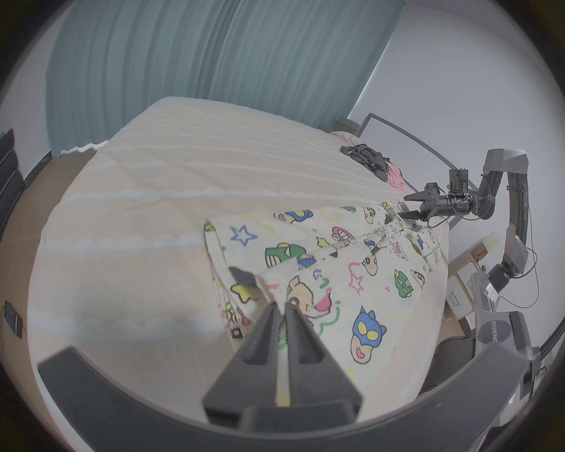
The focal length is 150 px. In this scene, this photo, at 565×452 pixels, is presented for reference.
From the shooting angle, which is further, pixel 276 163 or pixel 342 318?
pixel 276 163

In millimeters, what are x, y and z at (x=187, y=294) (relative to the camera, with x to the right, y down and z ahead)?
(-74, 54, 103)

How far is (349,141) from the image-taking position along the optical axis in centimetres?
134.4

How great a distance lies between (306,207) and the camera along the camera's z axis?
0.809ft

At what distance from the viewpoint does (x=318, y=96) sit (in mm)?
1371

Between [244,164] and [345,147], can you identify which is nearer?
[244,164]

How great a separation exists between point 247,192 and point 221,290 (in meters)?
0.148

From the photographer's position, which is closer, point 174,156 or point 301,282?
point 301,282

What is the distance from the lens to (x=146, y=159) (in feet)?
0.627

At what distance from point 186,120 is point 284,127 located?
1.621ft

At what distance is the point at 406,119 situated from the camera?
3.606 feet

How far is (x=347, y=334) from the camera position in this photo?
0.334 feet

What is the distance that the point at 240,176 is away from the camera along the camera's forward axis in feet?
0.798

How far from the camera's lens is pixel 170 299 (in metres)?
0.094

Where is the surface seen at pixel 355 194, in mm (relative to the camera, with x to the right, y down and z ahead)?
(197, -83, 379)

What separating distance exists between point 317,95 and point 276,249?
1.955 m

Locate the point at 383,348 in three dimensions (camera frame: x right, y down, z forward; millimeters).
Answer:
(95, 114, 101)

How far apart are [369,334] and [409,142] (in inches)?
72.81

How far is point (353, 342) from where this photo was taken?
0.098 m

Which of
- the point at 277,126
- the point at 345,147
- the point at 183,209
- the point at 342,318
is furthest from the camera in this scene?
the point at 345,147

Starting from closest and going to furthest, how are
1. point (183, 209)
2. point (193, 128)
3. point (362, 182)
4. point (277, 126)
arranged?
point (183, 209), point (193, 128), point (362, 182), point (277, 126)

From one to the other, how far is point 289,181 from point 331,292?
0.223m

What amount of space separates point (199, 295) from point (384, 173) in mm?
968
